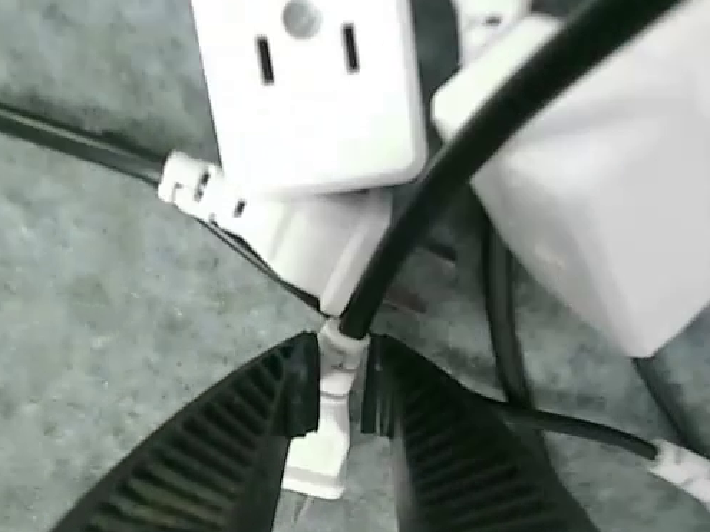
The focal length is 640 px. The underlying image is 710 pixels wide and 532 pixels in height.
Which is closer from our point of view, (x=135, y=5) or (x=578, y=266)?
(x=578, y=266)

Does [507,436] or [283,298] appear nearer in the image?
[507,436]

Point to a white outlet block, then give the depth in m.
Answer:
(304, 52), 0.093 m

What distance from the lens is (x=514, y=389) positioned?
13.6 cm

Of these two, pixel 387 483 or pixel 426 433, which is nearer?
pixel 426 433

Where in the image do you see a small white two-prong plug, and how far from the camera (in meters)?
(320,459), 0.136 meters

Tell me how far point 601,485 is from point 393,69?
0.108 meters

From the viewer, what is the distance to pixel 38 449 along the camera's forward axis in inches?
5.88

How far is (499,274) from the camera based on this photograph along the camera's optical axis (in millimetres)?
125

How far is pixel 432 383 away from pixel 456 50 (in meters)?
0.057

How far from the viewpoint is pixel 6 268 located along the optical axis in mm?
132

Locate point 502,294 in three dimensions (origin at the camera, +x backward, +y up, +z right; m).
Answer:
(-0.127, -0.006, 0.029)

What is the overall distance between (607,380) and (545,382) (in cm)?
1.3

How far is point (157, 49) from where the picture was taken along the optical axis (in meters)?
0.113

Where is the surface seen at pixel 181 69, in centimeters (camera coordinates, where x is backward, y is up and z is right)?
(-11.5, 3.5, -3.1)

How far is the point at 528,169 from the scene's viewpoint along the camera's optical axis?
0.082 meters

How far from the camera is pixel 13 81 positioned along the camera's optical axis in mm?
117

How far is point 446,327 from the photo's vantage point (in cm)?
13.4

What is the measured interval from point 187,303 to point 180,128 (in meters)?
0.036
